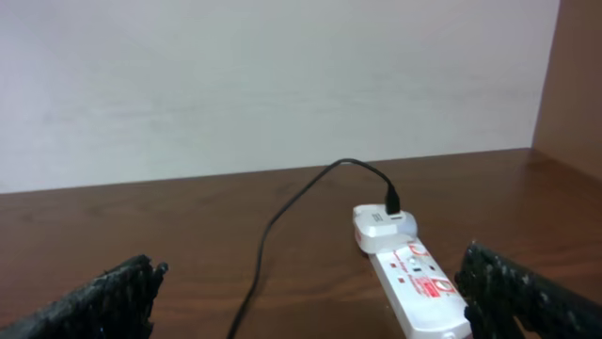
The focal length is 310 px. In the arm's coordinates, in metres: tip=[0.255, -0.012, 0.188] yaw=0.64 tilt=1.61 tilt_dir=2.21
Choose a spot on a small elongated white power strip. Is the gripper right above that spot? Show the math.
Small elongated white power strip: at (425, 298)
Spot straight below the gripper: below the image
Offset right in the image ≈ 0.111 m
Offset up in the image ≈ 0.151 m
Image right, in the arm's axes = (cos(yaw), sin(yaw)) = (cos(0.64), sin(0.64)) = (0.802, 0.597)
Image up, in the arm's axes = (-sin(yaw), cos(yaw)) = (-0.597, 0.802)
Move = offset right · image right + offset up · image up = 0.111 · (0.802, 0.597) + 0.151 · (-0.597, 0.802) = (-0.001, 0.187) m
Target = tip + move = (0.255, -0.012) + (-0.001, 0.187) = (0.254, 0.175) m
Length of the move = √((-0.001)² + 0.187²) = 0.187 m
Lined up (within 0.02 m)? 0.187 ≥ 0.02, so no
